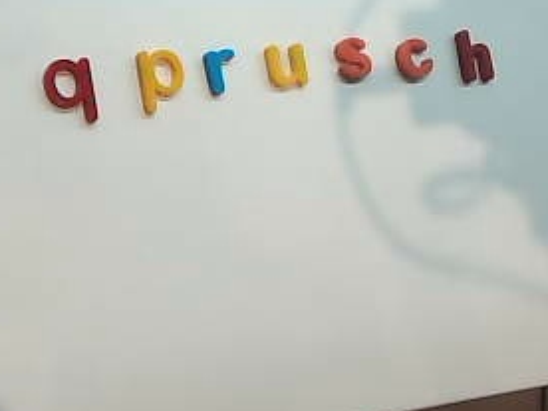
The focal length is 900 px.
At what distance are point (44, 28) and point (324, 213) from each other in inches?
6.86

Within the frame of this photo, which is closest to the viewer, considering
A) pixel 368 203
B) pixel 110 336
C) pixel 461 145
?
pixel 110 336

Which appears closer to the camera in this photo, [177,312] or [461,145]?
[177,312]

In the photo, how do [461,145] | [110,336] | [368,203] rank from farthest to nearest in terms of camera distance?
[461,145] → [368,203] → [110,336]

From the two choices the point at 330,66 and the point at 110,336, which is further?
the point at 330,66

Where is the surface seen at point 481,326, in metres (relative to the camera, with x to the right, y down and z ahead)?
(0.119, 0.069, 0.523)

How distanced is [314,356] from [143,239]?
11.0 cm

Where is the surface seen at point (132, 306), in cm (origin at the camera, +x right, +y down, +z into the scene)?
(-6.8, 4.9, 43.9)

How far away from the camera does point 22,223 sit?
42.2 cm

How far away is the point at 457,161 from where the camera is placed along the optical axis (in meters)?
0.532

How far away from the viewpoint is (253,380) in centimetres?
46.0

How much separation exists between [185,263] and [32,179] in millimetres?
85

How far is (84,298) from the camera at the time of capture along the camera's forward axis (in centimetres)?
43.0

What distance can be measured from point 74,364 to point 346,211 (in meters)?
0.166

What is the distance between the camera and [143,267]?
44.3 cm

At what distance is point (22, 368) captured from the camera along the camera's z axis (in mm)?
414

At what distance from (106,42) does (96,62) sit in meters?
0.012

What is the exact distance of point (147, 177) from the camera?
0.450 meters

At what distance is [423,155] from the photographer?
522mm

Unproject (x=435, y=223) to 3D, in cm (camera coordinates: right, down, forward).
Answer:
(9.3, 1.0, 51.9)

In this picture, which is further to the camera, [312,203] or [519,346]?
[519,346]

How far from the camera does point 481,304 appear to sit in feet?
1.721
